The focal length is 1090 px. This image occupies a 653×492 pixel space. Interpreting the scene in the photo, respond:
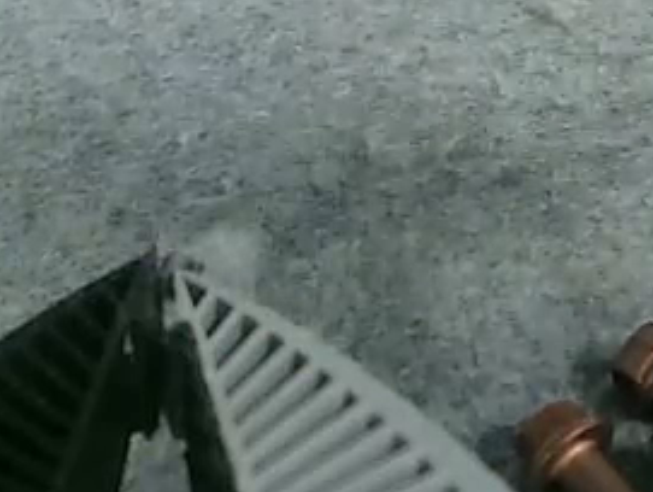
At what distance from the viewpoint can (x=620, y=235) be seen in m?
0.276

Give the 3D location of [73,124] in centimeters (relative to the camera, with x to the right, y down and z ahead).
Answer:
(-7.8, -3.7, 32.9)

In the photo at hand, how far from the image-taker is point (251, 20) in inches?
14.05

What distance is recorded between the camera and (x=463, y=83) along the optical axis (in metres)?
0.322

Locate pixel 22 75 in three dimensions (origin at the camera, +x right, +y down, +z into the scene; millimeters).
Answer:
(-101, -56, 350)

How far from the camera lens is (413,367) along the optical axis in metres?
0.255

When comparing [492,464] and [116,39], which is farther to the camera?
[116,39]

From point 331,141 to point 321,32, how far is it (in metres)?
0.054

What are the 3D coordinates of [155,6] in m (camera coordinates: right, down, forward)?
(-0.059, -0.083, 0.369)

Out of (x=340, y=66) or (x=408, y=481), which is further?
(x=340, y=66)

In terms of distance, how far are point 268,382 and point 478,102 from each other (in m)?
0.218

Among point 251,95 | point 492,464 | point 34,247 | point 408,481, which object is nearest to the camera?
point 408,481

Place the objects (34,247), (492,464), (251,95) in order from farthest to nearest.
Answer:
(251,95) → (34,247) → (492,464)

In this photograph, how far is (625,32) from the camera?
0.331 metres

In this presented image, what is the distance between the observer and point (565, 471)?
0.222 meters

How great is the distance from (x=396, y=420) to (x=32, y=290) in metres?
0.197

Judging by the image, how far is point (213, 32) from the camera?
1.165 feet

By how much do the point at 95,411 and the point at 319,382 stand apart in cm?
2.2

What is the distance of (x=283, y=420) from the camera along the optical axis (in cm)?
10.4

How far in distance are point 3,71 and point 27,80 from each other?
1.2cm

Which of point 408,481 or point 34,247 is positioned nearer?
point 408,481

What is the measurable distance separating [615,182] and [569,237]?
2.3 cm

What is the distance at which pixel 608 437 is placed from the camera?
0.749ft
